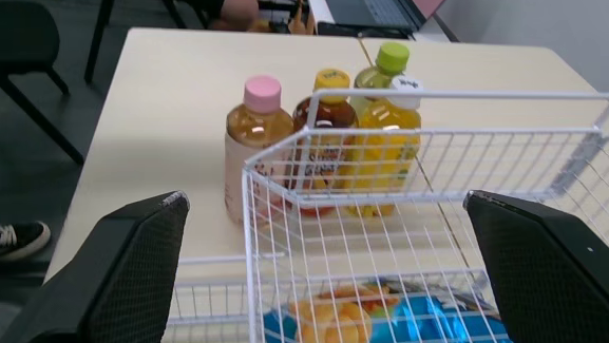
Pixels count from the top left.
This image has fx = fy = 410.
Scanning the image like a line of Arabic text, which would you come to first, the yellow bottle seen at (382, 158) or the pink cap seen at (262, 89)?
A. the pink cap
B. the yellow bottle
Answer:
B
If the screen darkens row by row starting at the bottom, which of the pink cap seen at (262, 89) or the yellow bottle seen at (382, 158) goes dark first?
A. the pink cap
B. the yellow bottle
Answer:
B
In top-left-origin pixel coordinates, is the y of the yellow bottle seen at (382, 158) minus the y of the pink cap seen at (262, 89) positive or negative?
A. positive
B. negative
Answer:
A
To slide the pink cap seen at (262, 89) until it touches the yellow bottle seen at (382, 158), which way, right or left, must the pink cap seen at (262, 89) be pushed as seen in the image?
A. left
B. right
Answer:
B
